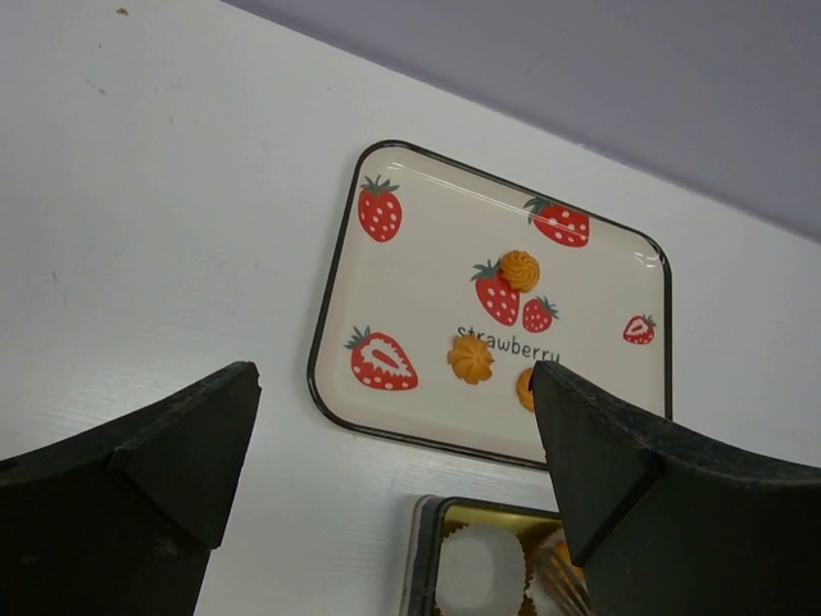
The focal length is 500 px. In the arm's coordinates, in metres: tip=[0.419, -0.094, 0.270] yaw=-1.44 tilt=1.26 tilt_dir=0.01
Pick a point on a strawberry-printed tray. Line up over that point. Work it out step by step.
Strawberry-printed tray: pixel (420, 288)
Going straight down, the gripper lands at: (290, 445)
Gap right in the picture ≈ 0.101 m
Gap up in the picture ≈ 0.137 m
Picture right, in the arm's axes = (cos(yaw), sin(yaw)) = (cos(-1.44), sin(-1.44)) = (0.130, -0.991)
Picture up, in the arm's axes = (-sin(yaw), cos(yaw)) = (0.991, 0.130)
Move = gap right * picture right + gap up * picture up = 0.101 * (0.130, -0.991) + 0.137 * (0.991, 0.130) = (0.149, -0.082) m
New position = tip + move = (0.419, -0.094) + (0.149, -0.082) = (0.568, -0.176) m
Distance to move = sqrt(0.149^2 + (-0.082)^2) = 0.170 m
Lined up before the move (within 0.02 m)? 0.170 >= 0.02, so no
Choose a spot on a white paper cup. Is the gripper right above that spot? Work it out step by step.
White paper cup: pixel (482, 574)
Going straight down, the gripper lands at: (290, 445)
Gap right in the picture ≈ 0.147 m
Gap up in the picture ≈ -0.091 m
Picture right, in the arm's axes = (cos(yaw), sin(yaw)) = (cos(-1.44), sin(-1.44)) = (0.130, -0.991)
Picture up, in the arm's axes = (-sin(yaw), cos(yaw)) = (0.991, 0.130)
Move = gap right * picture right + gap up * picture up = 0.147 * (0.130, -0.991) + (-0.091) * (0.991, 0.130) = (-0.071, -0.158) m
New position = tip + move = (0.419, -0.094) + (-0.071, -0.158) = (0.348, -0.252) m
Distance to move = sqrt((-0.071)^2 + (-0.158)^2) = 0.173 m
Lined up (within 0.02 m)? 0.173 >= 0.02, so no
